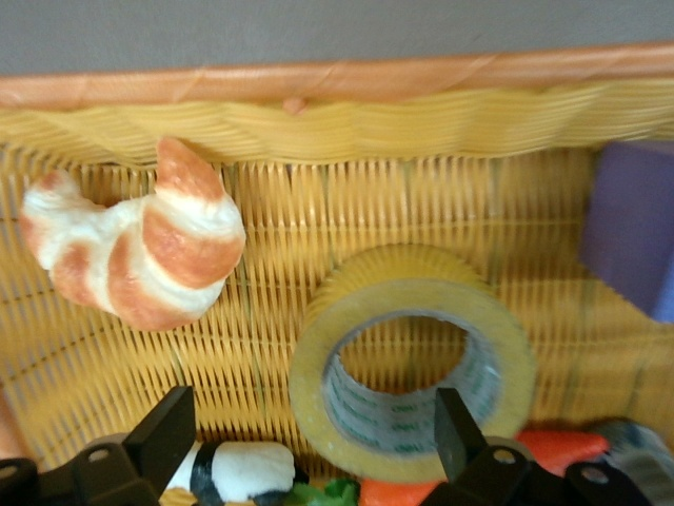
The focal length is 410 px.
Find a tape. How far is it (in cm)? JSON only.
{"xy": [375, 434], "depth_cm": 21.3}
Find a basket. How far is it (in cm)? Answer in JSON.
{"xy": [464, 155], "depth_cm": 19.6}
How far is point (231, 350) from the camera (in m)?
0.240
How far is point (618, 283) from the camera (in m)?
0.176
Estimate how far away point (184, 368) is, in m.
0.246
